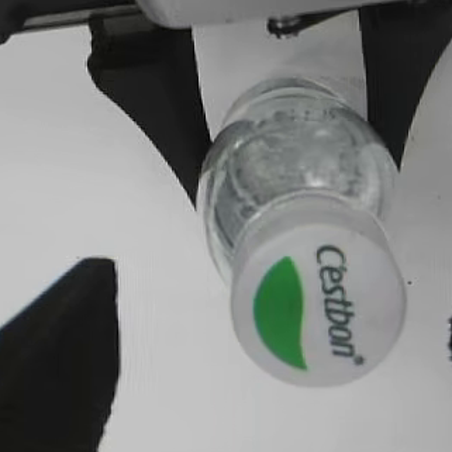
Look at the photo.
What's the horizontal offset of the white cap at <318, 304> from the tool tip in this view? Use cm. right: 0.5 centimeters
